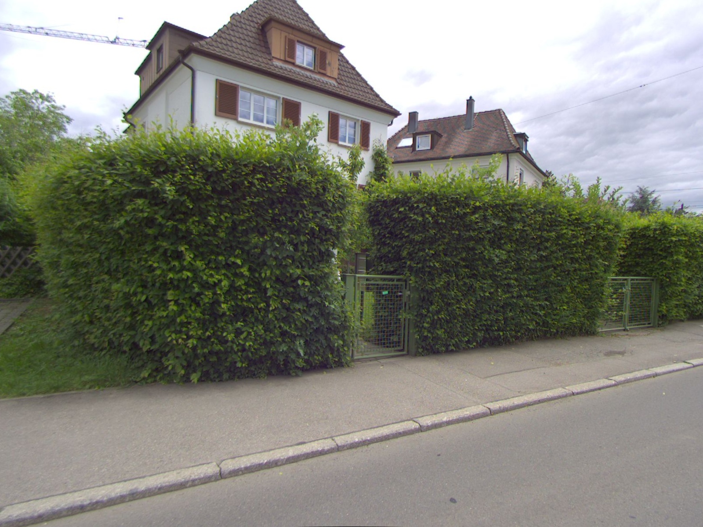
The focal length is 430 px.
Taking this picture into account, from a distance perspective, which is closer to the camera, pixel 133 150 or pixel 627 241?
pixel 133 150

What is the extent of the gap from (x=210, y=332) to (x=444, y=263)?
11.7 feet

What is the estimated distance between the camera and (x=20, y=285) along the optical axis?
10.0 m

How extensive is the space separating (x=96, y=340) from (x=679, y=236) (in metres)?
12.4

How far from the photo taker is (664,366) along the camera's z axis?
21.8 ft

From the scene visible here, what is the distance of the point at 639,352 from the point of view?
7.32 metres

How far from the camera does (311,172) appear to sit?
5.34m

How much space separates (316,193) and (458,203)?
2375 millimetres

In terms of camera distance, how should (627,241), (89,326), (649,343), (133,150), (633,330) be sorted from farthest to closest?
(627,241)
(633,330)
(649,343)
(89,326)
(133,150)

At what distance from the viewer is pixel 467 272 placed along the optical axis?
689 cm

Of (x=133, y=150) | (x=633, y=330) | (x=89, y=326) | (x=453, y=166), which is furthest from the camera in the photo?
(x=633, y=330)

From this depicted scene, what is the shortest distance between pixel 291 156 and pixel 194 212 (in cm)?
130

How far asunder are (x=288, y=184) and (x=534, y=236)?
4.60 m

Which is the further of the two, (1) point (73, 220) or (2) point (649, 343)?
(2) point (649, 343)

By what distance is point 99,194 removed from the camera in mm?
4887

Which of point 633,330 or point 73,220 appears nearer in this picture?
point 73,220

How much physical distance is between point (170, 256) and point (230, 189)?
93cm

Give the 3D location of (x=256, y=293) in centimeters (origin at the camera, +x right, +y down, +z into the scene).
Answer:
(-113, 34, 514)

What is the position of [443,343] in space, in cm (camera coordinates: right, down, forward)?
(145, 121, 682)

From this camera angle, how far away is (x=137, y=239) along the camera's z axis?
15.8 feet

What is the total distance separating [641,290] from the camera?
427 inches

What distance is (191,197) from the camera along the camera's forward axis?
4.60 meters

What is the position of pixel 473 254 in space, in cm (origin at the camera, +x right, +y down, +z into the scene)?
(193, -14, 682)
